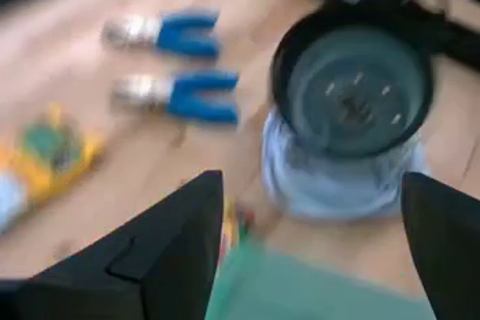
Query: How far are you from the translucent green tray near column 288, row 308? Measure from the fingertips.
a: 94 in b: 22 in c: 11 in d: 46 in
Result: c
